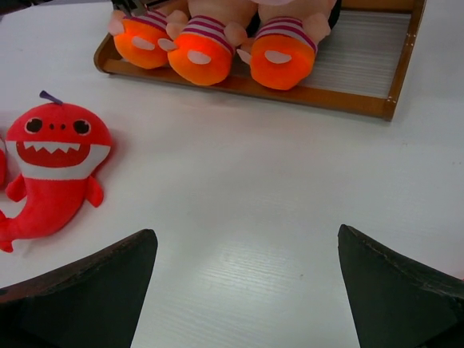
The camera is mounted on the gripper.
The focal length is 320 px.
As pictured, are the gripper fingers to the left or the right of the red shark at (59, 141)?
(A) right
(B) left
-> A
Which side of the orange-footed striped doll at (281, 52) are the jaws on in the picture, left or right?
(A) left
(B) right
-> A
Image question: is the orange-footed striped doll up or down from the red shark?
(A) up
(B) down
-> A
